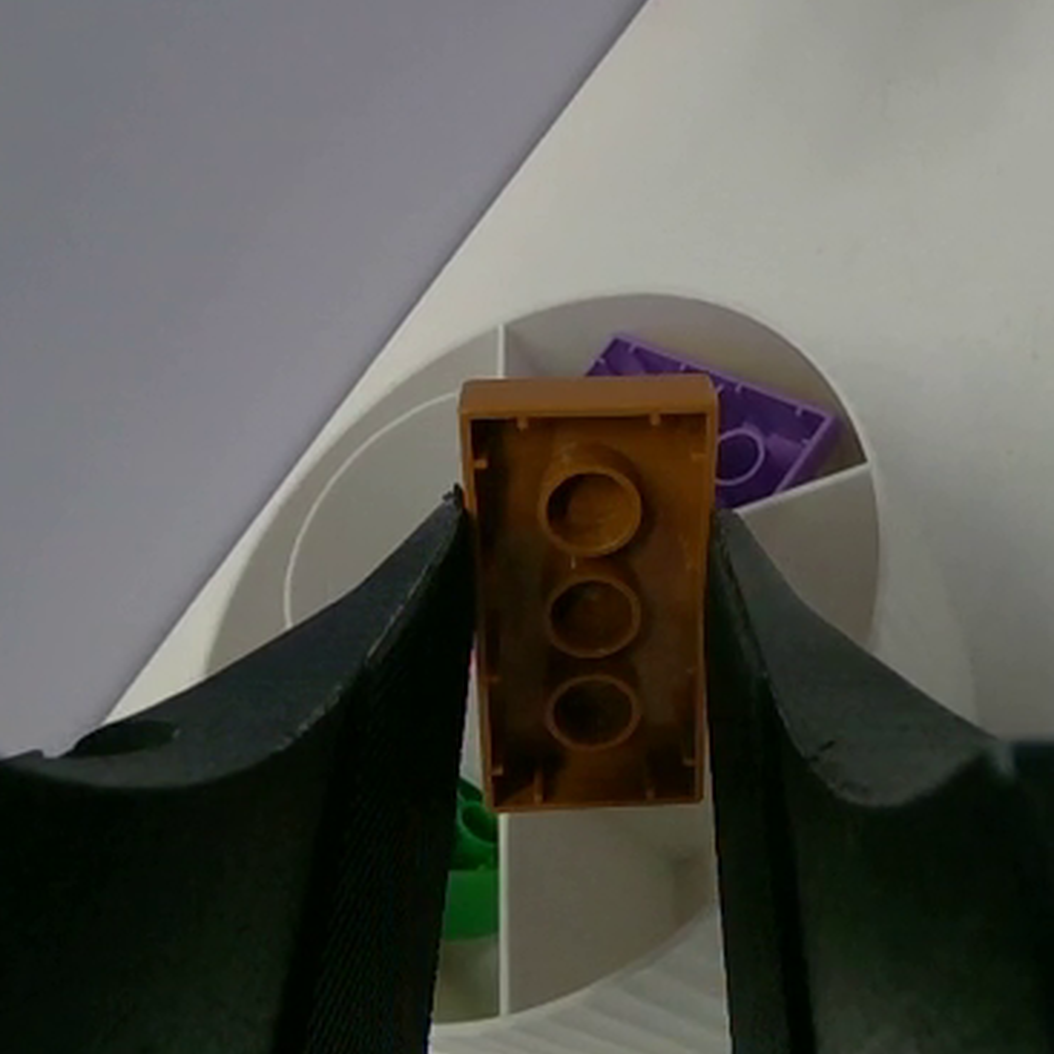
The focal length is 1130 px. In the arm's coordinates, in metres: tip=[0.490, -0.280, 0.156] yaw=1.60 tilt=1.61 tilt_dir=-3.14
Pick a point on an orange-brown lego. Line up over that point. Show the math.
Orange-brown lego: pixel (590, 595)
Going straight down, the gripper lands at: (592, 533)
Error right in the image ≈ -0.002 m
Error up in the image ≈ -0.007 m
Image right, in the arm's axes = (cos(yaw), sin(yaw)) = (cos(1.60), sin(1.60)) = (-0.029, 1.000)
Image up, in the arm's axes = (-sin(yaw), cos(yaw)) = (-1.000, -0.029)
Move = error right * image right + error up * image up = -0.002 * (-0.029, 1.000) + (-0.007) * (-1.000, -0.029) = (0.007, -0.002) m
New position = tip + move = (0.490, -0.280) + (0.007, -0.002) = (0.497, -0.282) m
Distance to move = sqrt(0.007^2 + (-0.002)^2) = 0.007 m
Lined up already (within 0.02 m)? 0.007 < 0.02, so yes
